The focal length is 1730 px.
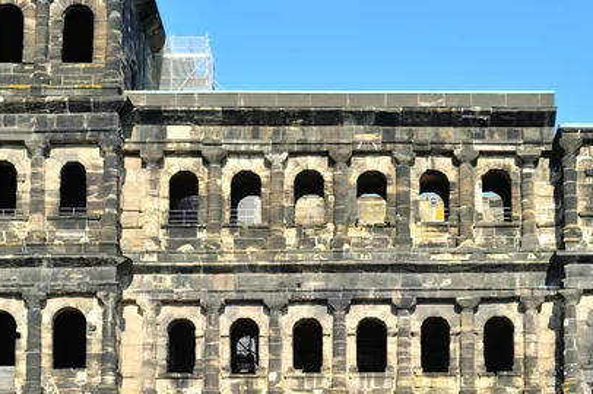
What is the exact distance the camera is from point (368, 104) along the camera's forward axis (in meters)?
52.2

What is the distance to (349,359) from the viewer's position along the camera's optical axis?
51.1 m

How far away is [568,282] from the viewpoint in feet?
167

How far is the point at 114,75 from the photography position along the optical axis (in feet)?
168

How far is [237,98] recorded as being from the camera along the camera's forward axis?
5217 cm

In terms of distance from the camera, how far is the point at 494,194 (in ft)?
187

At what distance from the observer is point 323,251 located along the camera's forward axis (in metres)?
51.6

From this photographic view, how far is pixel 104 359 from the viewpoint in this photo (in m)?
49.7

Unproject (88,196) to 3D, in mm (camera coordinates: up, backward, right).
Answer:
(22, -50769, -6122)

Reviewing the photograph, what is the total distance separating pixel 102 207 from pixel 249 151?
4.83 m

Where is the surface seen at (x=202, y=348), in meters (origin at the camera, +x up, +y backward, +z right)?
(-4.47, -51.04, -2.79)

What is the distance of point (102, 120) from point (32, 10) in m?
4.06

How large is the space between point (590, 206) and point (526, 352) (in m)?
4.77

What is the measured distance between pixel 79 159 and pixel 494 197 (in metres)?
13.4

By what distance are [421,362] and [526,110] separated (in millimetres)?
8387

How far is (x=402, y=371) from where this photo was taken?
2007 inches

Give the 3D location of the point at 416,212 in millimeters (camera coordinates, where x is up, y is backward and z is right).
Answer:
(-463, -52121, 3633)

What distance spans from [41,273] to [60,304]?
1.05 m
